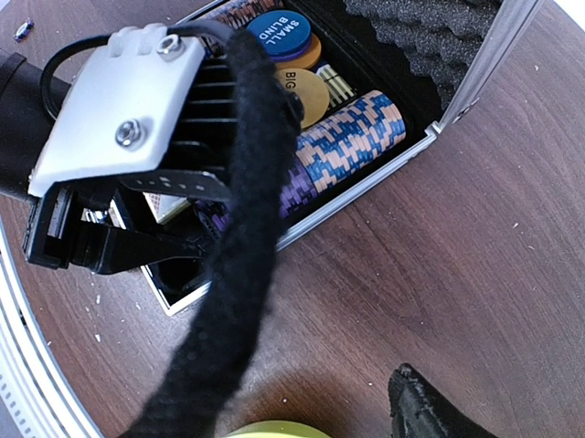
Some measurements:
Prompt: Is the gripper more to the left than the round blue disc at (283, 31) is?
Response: no

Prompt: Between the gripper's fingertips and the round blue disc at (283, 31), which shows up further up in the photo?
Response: the round blue disc at (283, 31)

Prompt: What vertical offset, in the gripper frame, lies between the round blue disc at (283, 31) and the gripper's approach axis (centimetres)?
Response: 13.1 cm up

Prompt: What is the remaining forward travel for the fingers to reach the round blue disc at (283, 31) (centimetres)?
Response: 17.2 cm

